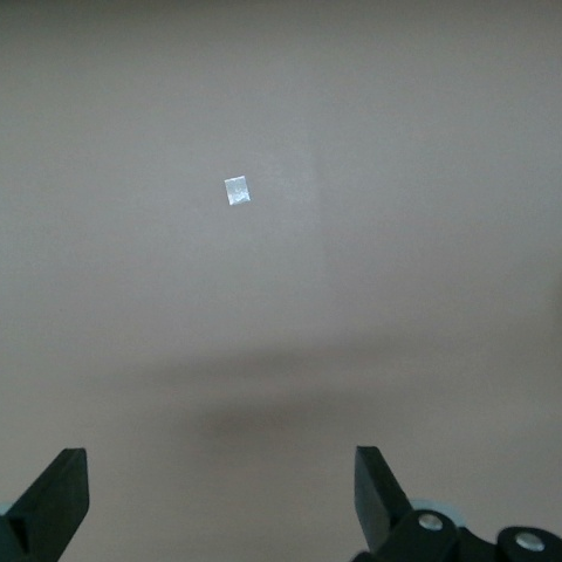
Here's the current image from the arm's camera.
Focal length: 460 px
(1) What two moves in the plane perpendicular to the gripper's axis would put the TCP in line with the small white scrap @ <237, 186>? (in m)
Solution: Move the gripper 0.005 meters to the left and 0.144 meters up.
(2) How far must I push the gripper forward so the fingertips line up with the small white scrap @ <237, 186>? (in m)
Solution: 0.371 meters in the pointing direction.
